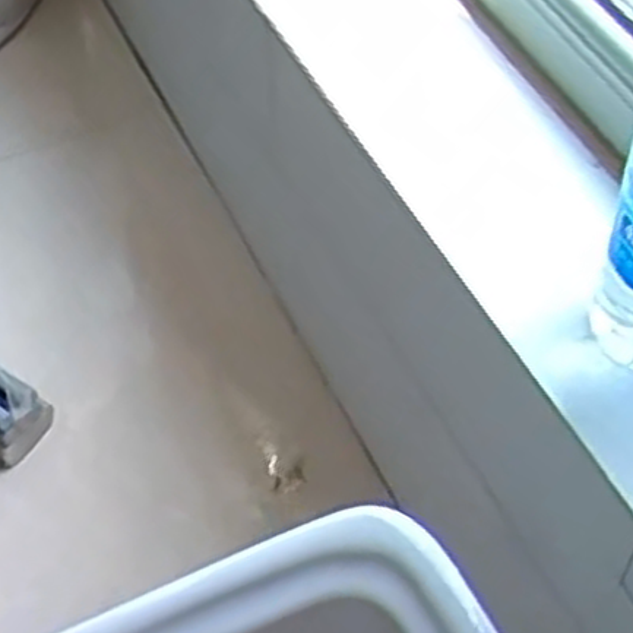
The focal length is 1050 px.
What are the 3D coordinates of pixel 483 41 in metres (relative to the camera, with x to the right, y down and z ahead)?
(0.115, -0.188, 0.731)

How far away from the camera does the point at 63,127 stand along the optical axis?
131.3 centimetres

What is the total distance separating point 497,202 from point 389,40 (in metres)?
0.18

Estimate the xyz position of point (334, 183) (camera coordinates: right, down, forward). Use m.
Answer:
(0.013, -0.093, 0.751)

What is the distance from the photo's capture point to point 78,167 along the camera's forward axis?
1312 mm

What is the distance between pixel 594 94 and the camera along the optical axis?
645 mm

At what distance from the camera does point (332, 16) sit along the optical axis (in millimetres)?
950

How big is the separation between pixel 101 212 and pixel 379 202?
693 millimetres

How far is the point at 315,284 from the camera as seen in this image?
90.3 cm

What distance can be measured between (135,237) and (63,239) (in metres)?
0.10

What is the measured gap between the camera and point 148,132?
1.24 metres

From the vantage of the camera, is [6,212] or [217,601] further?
[6,212]

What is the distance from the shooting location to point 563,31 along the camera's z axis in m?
0.66

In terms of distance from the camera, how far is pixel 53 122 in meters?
1.31

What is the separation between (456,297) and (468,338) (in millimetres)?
25

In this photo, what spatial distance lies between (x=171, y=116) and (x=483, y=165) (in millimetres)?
500

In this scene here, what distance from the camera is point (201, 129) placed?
110.7 centimetres

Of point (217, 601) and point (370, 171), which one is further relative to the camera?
point (370, 171)

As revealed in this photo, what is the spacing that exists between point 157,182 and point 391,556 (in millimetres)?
911

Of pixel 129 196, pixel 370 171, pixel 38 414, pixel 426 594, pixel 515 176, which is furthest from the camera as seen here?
pixel 129 196

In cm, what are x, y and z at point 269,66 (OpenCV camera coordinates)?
(-3.3, -18.2, 78.9)

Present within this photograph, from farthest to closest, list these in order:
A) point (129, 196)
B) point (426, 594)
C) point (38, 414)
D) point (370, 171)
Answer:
point (129, 196) → point (38, 414) → point (370, 171) → point (426, 594)

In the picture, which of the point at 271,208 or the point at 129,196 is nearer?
the point at 271,208
